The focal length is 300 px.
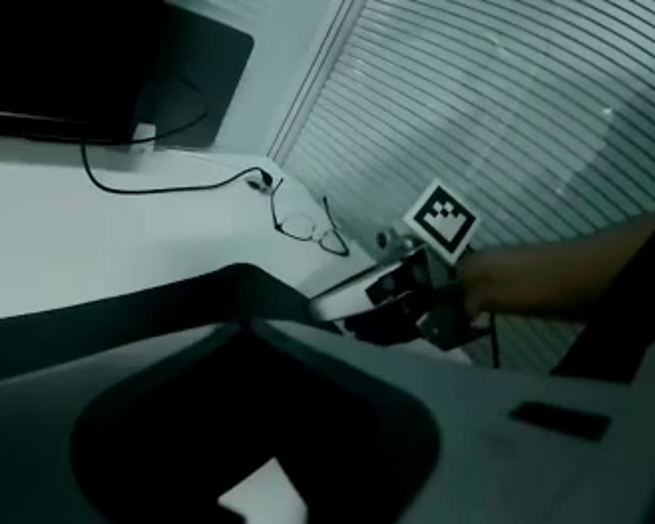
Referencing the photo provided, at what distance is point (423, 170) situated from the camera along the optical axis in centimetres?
58.9

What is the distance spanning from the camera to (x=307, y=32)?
531 mm

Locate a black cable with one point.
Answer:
(174, 190)

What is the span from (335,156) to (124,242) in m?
0.514

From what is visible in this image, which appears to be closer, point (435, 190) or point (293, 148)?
point (435, 190)

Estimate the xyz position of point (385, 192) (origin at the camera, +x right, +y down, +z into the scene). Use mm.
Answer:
(125, -142, 641)

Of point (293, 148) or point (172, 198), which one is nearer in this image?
point (172, 198)

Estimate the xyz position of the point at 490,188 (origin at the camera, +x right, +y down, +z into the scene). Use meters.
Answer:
(0.299, -0.117, 0.534)

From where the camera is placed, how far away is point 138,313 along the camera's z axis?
9.70 inches

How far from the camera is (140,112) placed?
1.191 feet

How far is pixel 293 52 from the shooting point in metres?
0.547

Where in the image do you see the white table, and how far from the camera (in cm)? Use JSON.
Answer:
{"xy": [54, 238], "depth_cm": 23.5}

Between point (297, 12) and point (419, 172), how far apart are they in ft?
1.347

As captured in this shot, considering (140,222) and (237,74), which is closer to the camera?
(140,222)

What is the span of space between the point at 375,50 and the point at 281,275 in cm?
51.6

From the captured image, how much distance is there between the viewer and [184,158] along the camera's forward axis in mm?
477

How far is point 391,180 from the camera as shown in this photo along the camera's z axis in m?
0.629

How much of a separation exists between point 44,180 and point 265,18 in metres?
0.488

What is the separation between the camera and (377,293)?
0.977 ft
